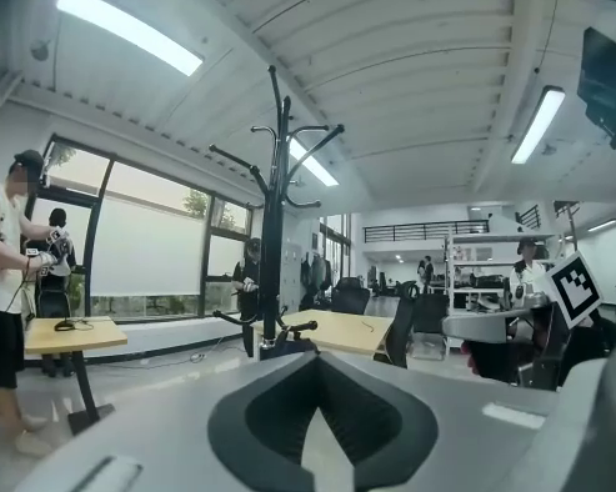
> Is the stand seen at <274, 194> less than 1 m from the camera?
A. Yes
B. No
A
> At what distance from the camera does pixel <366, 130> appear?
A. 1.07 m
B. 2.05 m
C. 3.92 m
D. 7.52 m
B
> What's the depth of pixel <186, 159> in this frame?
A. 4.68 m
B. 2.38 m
B
